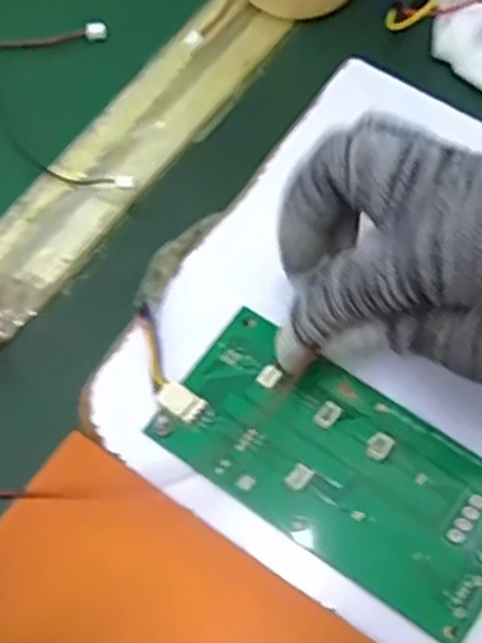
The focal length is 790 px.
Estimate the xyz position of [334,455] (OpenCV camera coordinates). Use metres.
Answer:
(0.034, 0.050, 0.287)

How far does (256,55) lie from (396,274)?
19.6 centimetres

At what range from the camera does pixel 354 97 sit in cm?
36.2

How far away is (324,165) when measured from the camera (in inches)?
10.31

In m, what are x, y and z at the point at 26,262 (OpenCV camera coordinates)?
(-0.094, -0.025, 0.350)

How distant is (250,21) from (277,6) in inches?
0.58

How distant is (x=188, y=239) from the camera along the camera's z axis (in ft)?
1.109

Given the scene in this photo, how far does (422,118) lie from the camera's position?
36.5cm

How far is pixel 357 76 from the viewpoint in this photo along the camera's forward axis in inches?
14.52

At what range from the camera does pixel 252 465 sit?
0.286 m

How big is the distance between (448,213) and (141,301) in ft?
0.417

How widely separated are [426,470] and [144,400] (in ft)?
0.357

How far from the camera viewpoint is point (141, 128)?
0.385 m

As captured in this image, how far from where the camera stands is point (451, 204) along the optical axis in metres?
0.239

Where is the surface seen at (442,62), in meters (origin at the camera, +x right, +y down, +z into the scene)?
(0.095, -0.121, 0.392)

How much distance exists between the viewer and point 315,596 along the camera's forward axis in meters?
0.266

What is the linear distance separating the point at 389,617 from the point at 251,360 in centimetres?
10.7
